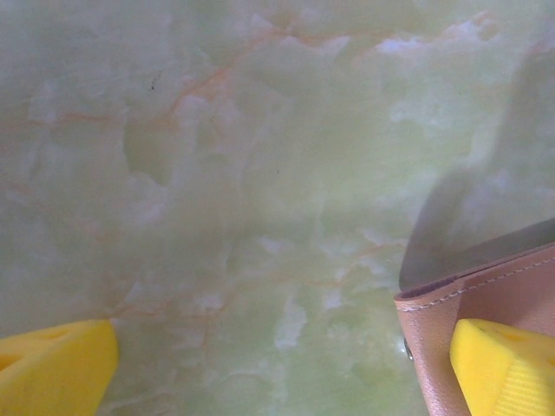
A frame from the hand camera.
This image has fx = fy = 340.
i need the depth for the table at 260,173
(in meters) 0.101 m.
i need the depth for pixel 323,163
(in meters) 0.103 m.
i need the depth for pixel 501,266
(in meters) 0.098 m.
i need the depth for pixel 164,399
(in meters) 0.095 m.
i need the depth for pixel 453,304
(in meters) 0.096 m.
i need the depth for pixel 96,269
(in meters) 0.095 m.
